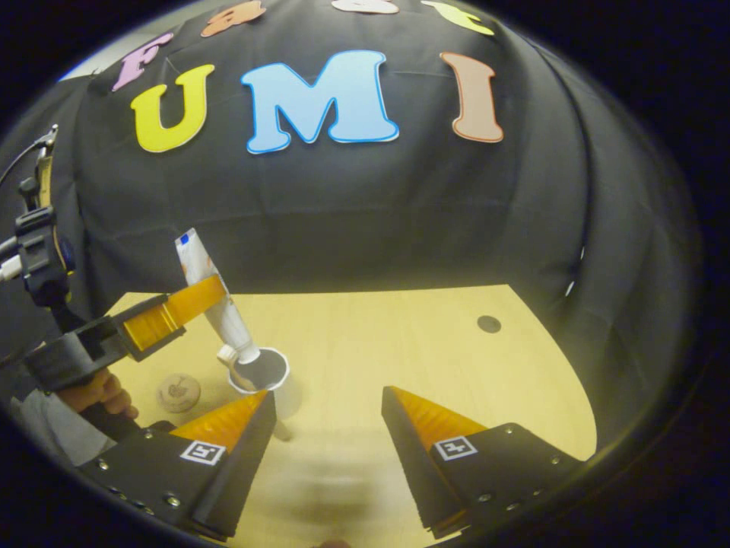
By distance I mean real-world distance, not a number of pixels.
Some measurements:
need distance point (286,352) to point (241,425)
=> Measured in 3D, the distance from point (286,352) to point (241,425) is 33.2 centimetres.
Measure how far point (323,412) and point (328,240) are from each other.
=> From point (323,412) to point (328,240) it is 47.1 centimetres.
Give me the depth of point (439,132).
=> Measured from the camera, point (439,132) is 48.6 centimetres away.
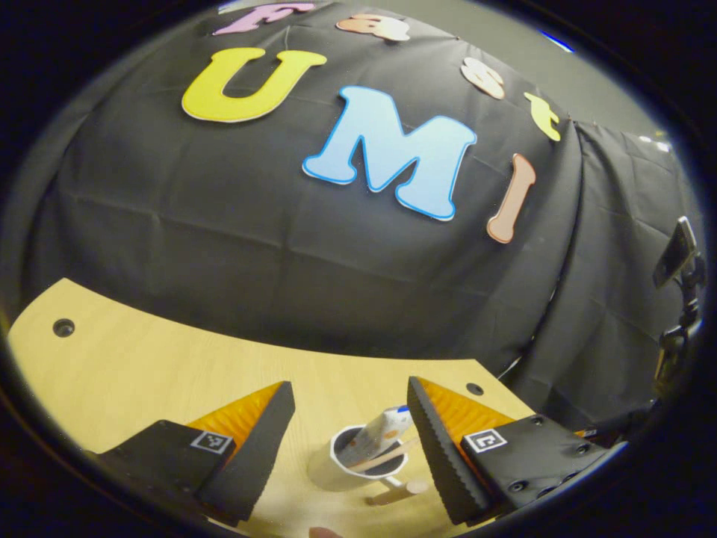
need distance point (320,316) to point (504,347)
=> Measured in 3D, the distance from point (320,316) to point (504,347) is 63.4 centimetres.
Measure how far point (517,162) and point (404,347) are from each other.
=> From point (517,162) to point (404,347) it is 77.7 centimetres.
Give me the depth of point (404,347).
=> Measured from the camera, point (404,347) is 71.0 centimetres away.
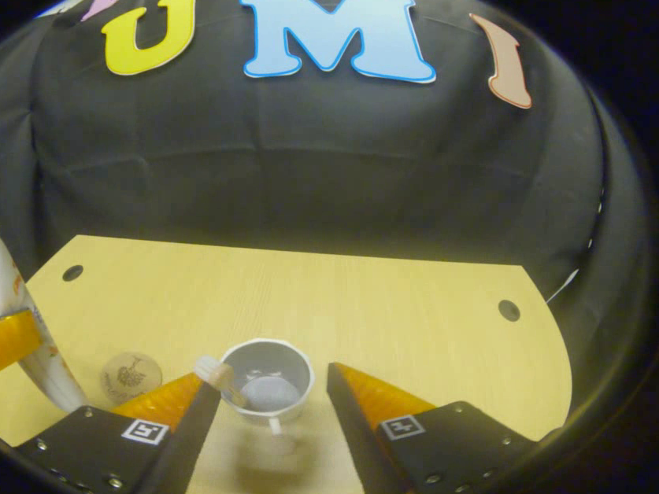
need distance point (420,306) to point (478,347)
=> Measured in 3D, the distance from point (420,306) to point (478,347) is 12.8 centimetres.
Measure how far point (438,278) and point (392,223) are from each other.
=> From point (438,278) to point (392,223) it is 19.5 centimetres.
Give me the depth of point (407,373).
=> Measured from the camera, point (407,373) is 27.6 centimetres away.
